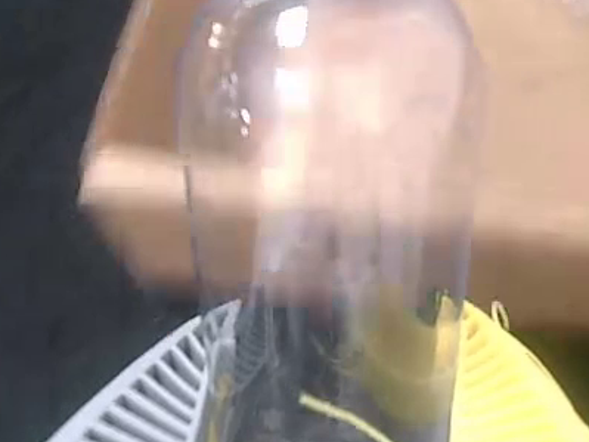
Input: How much distance separates the camera from the spot at (163, 9)?
Output: 15.8cm.
Input: please estimate depth for the spot at (115, 185)
Output: 13.7cm.
Input: i need the depth for the spot at (140, 133)
Output: 15.5cm.
Input: The spot at (586, 393) and the spot at (582, 139): which is further from the camera?
Output: The spot at (582, 139).
